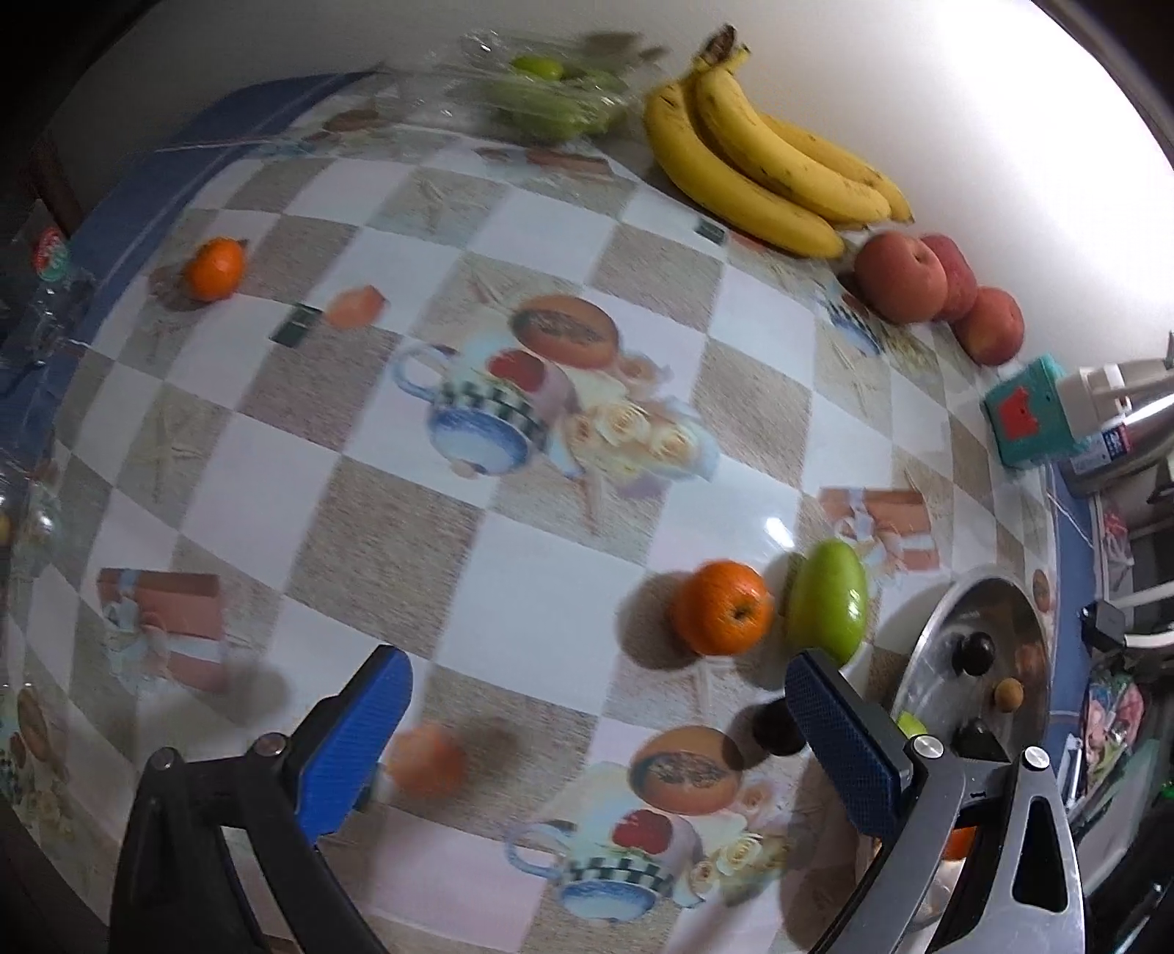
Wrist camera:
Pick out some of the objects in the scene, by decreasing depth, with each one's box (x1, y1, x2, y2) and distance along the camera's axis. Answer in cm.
red peach: [855, 231, 948, 324]; 22.3 cm
yellow banana bunch: [643, 76, 845, 258]; 21.2 cm
green mango: [787, 539, 868, 666]; 16.0 cm
red peach: [383, 723, 467, 798]; 14.2 cm

